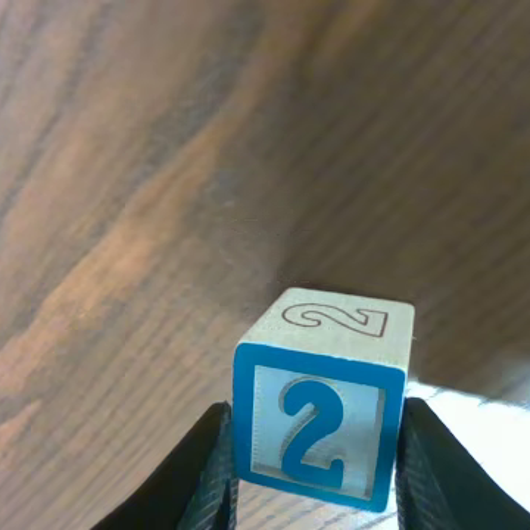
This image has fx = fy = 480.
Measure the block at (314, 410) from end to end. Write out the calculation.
True size: about 4.0 cm
Edges: (303, 493), (330, 293)
Size in the image = sqrt((330 - 303)^2 + (493 - 293)^2) = 202 px
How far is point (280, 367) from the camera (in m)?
0.081
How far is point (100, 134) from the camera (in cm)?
12.4
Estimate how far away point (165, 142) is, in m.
0.117
